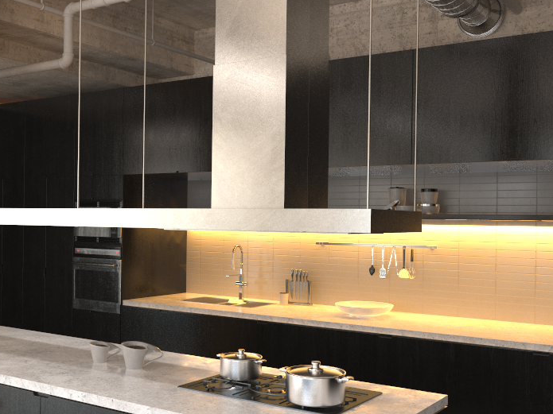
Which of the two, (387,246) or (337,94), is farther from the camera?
(387,246)

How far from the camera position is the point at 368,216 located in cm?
267

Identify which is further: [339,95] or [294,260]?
[294,260]

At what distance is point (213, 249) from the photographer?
293 inches

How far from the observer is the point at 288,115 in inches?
117

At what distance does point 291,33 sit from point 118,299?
439 centimetres

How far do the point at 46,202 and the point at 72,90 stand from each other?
4.28 feet

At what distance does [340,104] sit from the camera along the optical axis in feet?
18.3

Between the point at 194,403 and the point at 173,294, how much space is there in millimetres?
4470

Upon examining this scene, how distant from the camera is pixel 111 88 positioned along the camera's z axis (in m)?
7.60

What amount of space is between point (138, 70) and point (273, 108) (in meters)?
4.78

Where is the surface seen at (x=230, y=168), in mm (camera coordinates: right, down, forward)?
(-203, -171, 3091)

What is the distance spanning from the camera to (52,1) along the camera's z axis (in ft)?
19.6

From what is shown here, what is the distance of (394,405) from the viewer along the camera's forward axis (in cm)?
307

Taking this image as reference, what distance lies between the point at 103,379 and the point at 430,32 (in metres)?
4.32

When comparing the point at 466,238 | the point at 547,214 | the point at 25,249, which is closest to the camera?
the point at 547,214

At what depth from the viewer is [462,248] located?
607 cm

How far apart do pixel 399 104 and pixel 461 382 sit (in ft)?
6.74

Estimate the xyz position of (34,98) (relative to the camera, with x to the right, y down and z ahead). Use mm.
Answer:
(-2880, -1290, 8270)

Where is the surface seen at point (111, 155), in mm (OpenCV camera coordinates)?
(-1617, -509, 6855)

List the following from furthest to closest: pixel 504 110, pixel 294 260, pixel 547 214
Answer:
pixel 294 260 > pixel 547 214 > pixel 504 110

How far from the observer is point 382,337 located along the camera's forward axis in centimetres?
534
